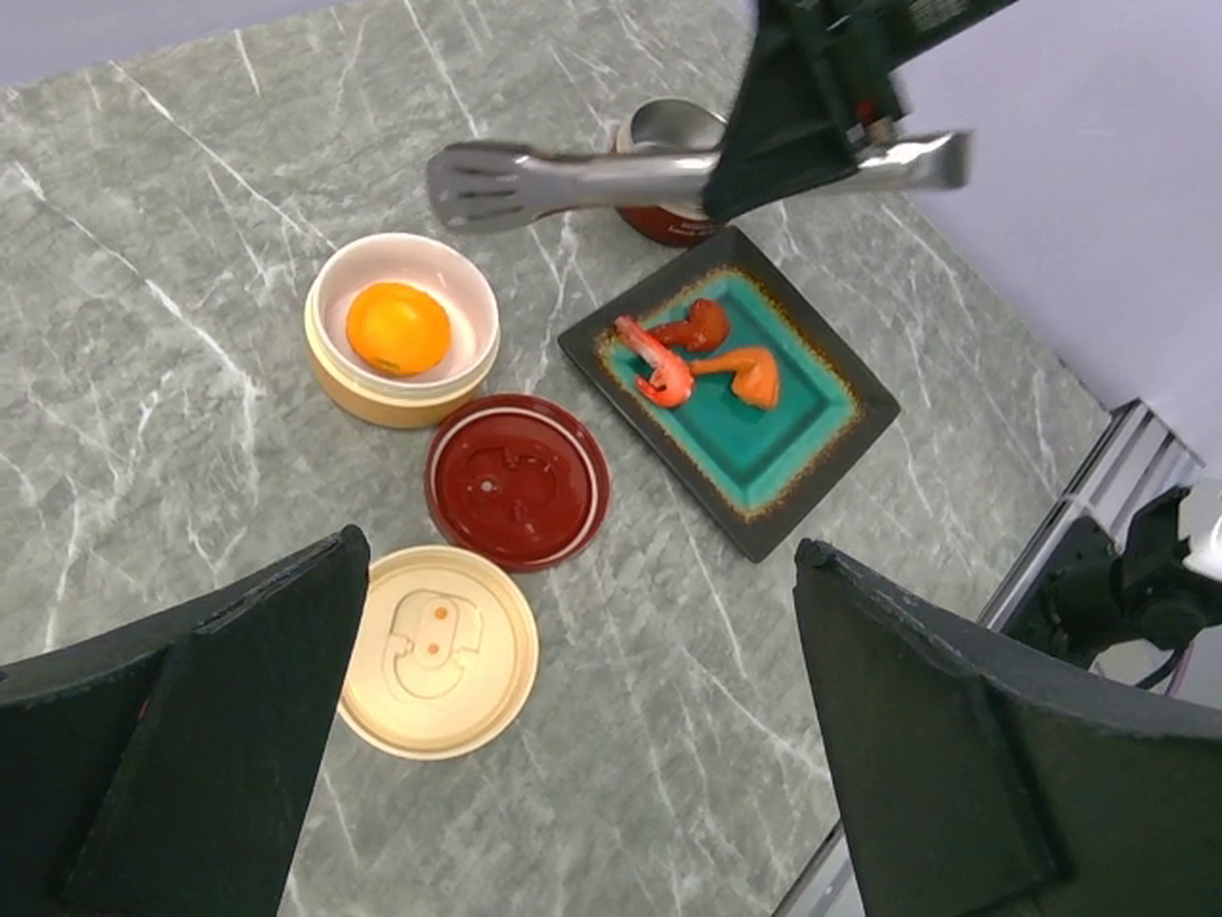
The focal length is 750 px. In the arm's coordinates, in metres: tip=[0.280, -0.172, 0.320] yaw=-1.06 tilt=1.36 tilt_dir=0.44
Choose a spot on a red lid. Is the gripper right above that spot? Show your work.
Red lid: at (516, 469)
Where the gripper would land: (416, 729)
Error right in the picture ≈ 0.043 m
Error up in the picture ≈ 0.163 m
Picture right, in the arm's axes = (cos(yaw), sin(yaw)) = (cos(-1.06), sin(-1.06)) = (0.489, -0.872)
Picture up, in the arm's axes = (-sin(yaw), cos(yaw)) = (0.872, 0.489)
Move = error right × picture right + error up × picture up = 0.043 × (0.489, -0.872) + 0.163 × (0.872, 0.489) = (0.163, 0.042) m
New position = tip + move = (0.280, -0.172) + (0.163, 0.042) = (0.443, -0.130) m
Distance to move = √(0.163² + 0.042²) = 0.168 m
Lined up (within 0.02 m)? 0.168 ≥ 0.02, so no
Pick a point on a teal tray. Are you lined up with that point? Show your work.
Teal tray: at (757, 467)
Where the gripper would land: (416, 729)
Error right in the picture ≈ 0.218 m
Error up in the picture ≈ 0.193 m
Picture right, in the arm's axes = (cos(yaw), sin(yaw)) = (cos(-1.06), sin(-1.06)) = (0.489, -0.872)
Picture up, in the arm's axes = (-sin(yaw), cos(yaw)) = (0.872, 0.489)
Move = error right × picture right + error up × picture up = 0.218 × (0.489, -0.872) + 0.193 × (0.872, 0.489) = (0.275, -0.096) m
New position = tip + move = (0.280, -0.172) + (0.275, -0.096) = (0.555, -0.268) m
Distance to move = √(0.275² + (-0.096)²) = 0.291 m
Lined up (within 0.02 m)? 0.291 ≥ 0.02, so no
